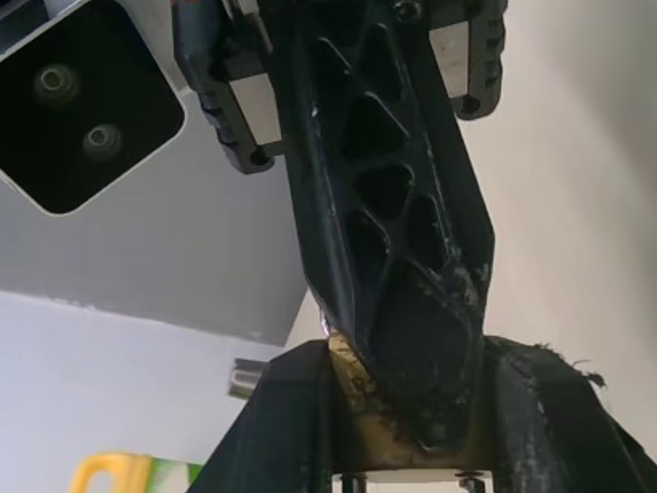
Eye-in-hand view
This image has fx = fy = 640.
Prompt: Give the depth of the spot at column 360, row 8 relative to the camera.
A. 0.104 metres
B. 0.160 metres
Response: A. 0.104 metres

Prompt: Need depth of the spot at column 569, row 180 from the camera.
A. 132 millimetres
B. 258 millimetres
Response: B. 258 millimetres

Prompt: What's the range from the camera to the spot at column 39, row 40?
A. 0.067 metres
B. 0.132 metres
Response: B. 0.132 metres

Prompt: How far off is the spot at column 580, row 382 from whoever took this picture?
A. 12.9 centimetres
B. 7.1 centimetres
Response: B. 7.1 centimetres

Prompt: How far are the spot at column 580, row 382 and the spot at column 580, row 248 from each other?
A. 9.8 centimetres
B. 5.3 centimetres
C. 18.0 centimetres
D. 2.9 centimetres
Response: C. 18.0 centimetres

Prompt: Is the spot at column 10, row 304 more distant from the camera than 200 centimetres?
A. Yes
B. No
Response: B. No

